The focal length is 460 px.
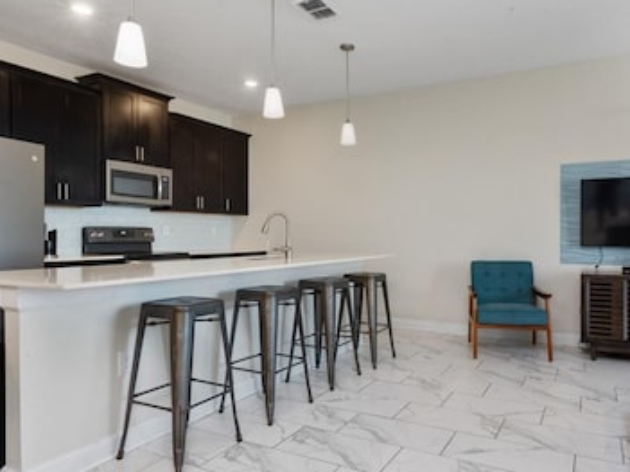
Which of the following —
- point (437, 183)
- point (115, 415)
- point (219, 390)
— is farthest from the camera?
point (437, 183)

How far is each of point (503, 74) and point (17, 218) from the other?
4.45 metres

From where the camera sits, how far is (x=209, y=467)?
7.45ft

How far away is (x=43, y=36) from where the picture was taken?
4066 millimetres

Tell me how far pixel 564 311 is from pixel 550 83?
228cm

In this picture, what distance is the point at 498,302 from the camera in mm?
4250

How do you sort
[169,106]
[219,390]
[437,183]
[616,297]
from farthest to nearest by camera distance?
[169,106] > [437,183] > [616,297] > [219,390]

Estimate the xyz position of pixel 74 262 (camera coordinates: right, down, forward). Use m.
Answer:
(-1.99, 0.22, 4.16)

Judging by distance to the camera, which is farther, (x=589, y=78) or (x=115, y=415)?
(x=589, y=78)

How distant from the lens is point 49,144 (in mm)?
4301

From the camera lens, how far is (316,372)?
3720mm

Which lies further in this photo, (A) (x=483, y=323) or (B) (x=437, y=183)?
(B) (x=437, y=183)

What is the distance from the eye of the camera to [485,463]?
7.07 ft

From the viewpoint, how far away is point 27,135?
4.15 meters

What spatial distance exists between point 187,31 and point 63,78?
1550 millimetres

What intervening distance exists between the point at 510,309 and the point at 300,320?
6.32 feet

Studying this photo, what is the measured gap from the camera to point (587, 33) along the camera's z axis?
344cm

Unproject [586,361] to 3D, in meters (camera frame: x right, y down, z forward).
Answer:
(2.38, 1.09, 3.72)

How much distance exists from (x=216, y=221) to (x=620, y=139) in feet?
16.2

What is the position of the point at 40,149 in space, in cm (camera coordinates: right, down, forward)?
(-196, -64, 360)

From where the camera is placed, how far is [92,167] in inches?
182

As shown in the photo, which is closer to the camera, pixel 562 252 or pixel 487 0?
pixel 487 0

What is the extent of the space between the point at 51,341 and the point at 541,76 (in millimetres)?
4548
